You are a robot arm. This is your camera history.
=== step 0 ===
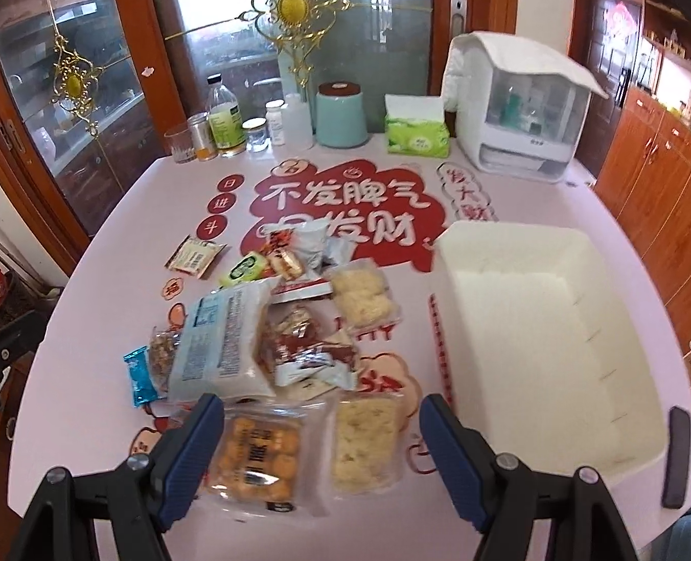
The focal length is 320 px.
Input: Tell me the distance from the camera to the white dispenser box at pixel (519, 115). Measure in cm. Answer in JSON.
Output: {"value_cm": 47.6}
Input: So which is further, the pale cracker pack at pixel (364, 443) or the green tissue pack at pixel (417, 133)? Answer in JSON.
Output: {"value": "green tissue pack"}
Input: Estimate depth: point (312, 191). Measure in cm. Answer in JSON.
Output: {"value_cm": 53.0}
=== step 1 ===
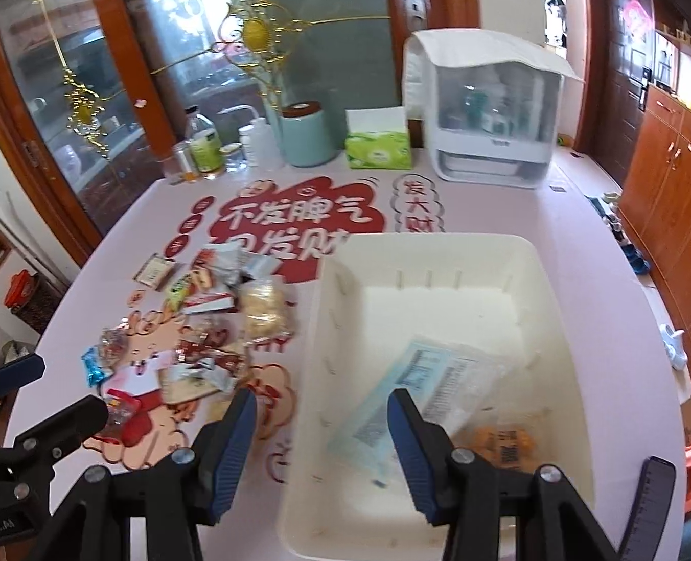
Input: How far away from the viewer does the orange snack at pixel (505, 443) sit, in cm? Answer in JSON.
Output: {"value_cm": 21.8}
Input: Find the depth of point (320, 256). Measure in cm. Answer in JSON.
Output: {"value_cm": 46.0}
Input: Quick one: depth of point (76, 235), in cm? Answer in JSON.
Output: {"value_cm": 100.7}
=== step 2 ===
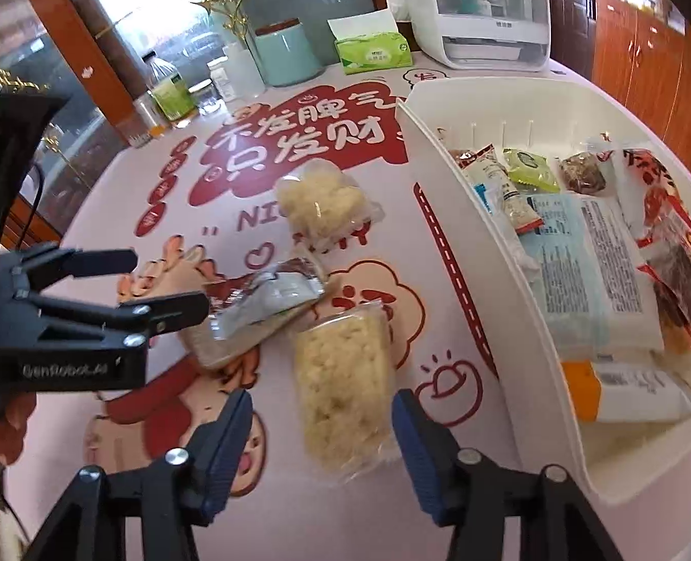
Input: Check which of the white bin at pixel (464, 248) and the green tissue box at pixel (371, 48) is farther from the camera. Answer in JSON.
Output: {"value": "green tissue box"}
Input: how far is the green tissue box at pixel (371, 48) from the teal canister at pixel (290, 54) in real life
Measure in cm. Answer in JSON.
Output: {"value_cm": 14.9}
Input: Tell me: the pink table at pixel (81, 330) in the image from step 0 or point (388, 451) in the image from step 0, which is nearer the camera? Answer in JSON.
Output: {"value": "point (388, 451) in the image from step 0"}
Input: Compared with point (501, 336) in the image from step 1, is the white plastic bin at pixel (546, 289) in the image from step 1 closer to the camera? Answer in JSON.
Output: {"value": true}
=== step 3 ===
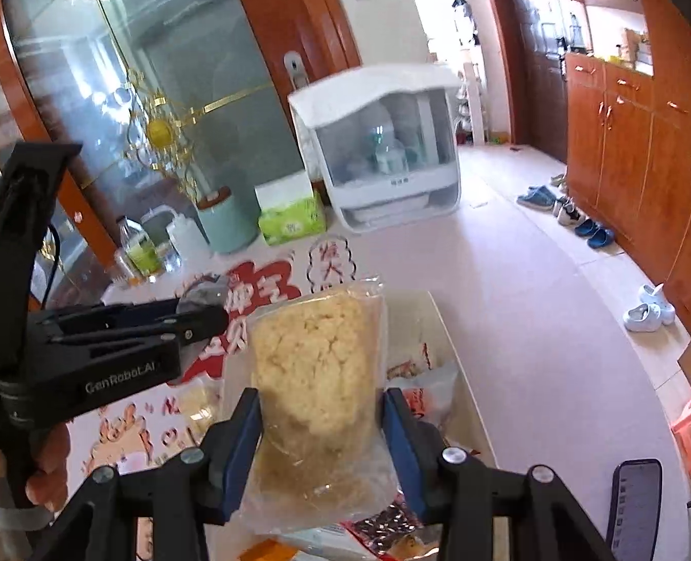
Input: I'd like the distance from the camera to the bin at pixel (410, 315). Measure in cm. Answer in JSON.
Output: {"value_cm": 36.7}
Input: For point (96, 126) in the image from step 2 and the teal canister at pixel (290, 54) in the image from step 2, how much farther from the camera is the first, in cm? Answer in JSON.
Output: {"value_cm": 79.8}
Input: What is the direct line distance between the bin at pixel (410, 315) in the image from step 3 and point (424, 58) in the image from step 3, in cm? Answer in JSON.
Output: {"value_cm": 56.5}
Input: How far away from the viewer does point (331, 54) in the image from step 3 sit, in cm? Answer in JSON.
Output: {"value_cm": 52.3}
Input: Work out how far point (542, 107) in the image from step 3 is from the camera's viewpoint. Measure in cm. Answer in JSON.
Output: {"value_cm": 214.4}
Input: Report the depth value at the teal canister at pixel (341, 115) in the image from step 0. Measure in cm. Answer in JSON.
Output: {"value_cm": 57.4}
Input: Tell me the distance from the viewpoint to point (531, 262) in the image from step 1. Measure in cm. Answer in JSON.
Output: {"value_cm": 31.2}
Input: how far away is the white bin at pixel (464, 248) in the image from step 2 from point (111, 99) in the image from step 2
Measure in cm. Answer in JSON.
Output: {"value_cm": 81.6}
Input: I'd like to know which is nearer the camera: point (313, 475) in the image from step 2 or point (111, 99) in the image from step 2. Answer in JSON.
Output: {"value": "point (313, 475) in the image from step 2"}
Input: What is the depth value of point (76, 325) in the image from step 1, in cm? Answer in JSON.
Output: {"value_cm": 43.2}
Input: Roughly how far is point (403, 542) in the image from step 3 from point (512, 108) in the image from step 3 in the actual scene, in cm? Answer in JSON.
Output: {"value_cm": 332.5}
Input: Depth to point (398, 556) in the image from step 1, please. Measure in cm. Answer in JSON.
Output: {"value_cm": 16.0}
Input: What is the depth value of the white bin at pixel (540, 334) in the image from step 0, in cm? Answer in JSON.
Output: {"value_cm": 34.0}
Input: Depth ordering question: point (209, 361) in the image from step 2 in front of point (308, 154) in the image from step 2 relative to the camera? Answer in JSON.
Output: {"value": true}
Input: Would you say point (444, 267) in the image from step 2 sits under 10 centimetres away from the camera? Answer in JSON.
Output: {"value": false}
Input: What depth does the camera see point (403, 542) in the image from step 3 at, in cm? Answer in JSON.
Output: {"value_cm": 17.7}
